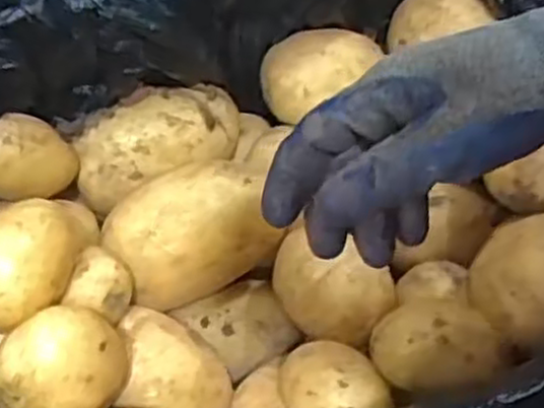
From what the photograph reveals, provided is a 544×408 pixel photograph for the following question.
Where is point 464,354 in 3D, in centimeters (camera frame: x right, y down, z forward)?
(11.6, 9.2, 48.2)

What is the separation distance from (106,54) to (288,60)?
0.486ft

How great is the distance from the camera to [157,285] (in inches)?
21.50

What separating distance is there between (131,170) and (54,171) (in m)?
0.06

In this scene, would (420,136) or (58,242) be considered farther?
(58,242)

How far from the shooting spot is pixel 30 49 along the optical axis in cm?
49.3

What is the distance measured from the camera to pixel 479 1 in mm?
597

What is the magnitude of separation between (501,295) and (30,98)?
1.106 feet

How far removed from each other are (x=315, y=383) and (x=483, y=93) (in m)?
0.23

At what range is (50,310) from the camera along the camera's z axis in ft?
1.47

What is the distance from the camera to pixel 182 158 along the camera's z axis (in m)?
0.58

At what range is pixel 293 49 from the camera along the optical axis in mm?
605

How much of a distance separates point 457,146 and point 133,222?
0.27m

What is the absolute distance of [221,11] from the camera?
532mm

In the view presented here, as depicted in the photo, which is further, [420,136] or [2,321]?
[2,321]

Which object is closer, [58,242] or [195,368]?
[58,242]

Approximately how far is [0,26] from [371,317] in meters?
0.30

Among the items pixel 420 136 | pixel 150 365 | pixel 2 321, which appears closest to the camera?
pixel 420 136

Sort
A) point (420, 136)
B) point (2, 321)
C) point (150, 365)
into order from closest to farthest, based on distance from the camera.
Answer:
point (420, 136), point (2, 321), point (150, 365)

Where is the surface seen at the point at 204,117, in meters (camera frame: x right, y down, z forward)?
(-0.052, -0.066, 0.589)

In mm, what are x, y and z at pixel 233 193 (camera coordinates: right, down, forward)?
(-27, -7, 531)

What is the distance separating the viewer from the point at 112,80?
0.55 metres

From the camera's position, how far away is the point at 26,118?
20.59 inches
